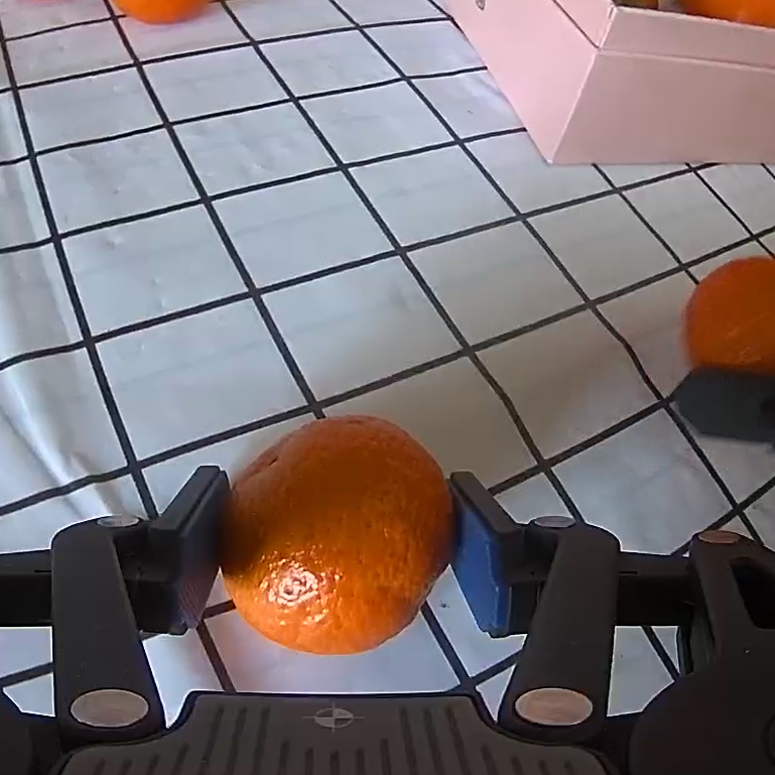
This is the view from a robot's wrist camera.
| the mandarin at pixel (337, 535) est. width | 3.9 centimetres. |
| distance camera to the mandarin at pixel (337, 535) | 11.9 centimetres. |
